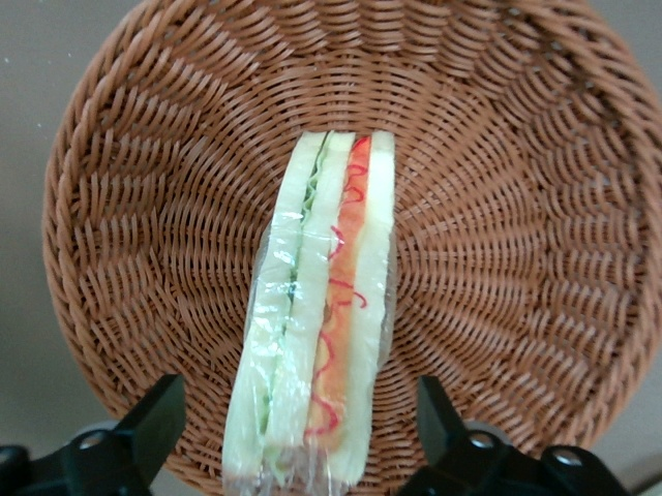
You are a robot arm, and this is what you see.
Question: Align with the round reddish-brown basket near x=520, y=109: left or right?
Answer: My answer: right.

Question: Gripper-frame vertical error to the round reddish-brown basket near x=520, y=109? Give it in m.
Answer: Shift 0.117 m up.

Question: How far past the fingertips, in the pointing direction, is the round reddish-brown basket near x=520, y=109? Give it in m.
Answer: 0.054 m forward.

